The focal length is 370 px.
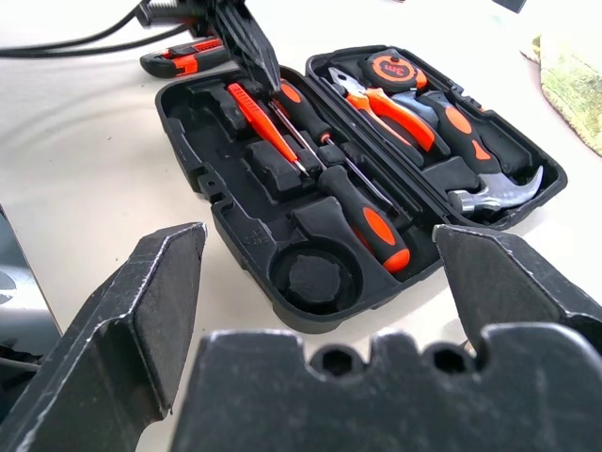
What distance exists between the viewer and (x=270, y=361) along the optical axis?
0.05 meters

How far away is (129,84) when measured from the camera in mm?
340

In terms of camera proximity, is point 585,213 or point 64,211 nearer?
point 64,211

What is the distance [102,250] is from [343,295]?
0.505ft

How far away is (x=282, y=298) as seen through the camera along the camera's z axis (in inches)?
8.13

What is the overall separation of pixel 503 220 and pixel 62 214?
0.31 metres

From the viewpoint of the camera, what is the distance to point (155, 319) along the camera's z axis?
6.5cm

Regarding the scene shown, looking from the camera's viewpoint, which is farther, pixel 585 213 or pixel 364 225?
pixel 585 213

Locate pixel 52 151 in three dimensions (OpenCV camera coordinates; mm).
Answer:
(-187, -57, 280)

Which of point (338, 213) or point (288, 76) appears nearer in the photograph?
point (338, 213)

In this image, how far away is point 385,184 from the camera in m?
0.28

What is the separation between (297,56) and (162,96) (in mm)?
165

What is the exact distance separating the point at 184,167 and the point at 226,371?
0.758 feet

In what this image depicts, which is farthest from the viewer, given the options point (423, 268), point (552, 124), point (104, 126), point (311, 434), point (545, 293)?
point (552, 124)

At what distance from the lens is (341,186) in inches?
10.51

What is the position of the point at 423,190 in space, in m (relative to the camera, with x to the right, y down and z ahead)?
(0.094, -0.026, 0.277)

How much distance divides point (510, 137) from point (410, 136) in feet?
0.32

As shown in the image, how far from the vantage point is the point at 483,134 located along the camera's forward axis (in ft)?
1.11

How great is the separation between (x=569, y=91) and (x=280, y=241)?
0.40 meters

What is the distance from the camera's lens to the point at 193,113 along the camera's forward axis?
0.31 meters

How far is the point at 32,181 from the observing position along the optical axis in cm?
26.2

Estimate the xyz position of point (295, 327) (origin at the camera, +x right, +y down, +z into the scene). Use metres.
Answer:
(-0.001, 0.058, 0.212)

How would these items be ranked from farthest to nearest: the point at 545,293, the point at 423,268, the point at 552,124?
the point at 552,124 → the point at 423,268 → the point at 545,293
